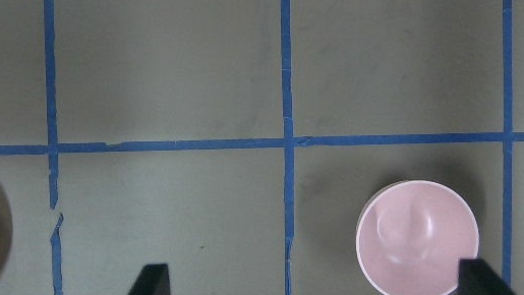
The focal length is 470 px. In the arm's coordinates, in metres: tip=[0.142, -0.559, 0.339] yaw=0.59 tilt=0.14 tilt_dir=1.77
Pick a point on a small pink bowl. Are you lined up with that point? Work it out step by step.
Small pink bowl: pixel (417, 227)
Where the gripper would land: (274, 165)
Error right in the picture ≈ 0.150 m
Error up in the picture ≈ -0.070 m
Picture right, in the arm's axes = (cos(yaw), sin(yaw)) = (cos(0.59), sin(0.59)) = (0.831, 0.556)
Picture up, in the arm's axes = (-sin(yaw), cos(yaw)) = (-0.556, 0.831)
Move = error right × picture right + error up × picture up = 0.150 × (0.831, 0.556) + (-0.070) × (-0.556, 0.831) = (0.164, 0.025) m
Goal = tip + move = (0.142, -0.559) + (0.164, 0.025) = (0.306, -0.534) m
Distance to move = √(0.164² + 0.025²) = 0.166 m
Lined up (within 0.02 m)? 0.166 ≥ 0.02, so no
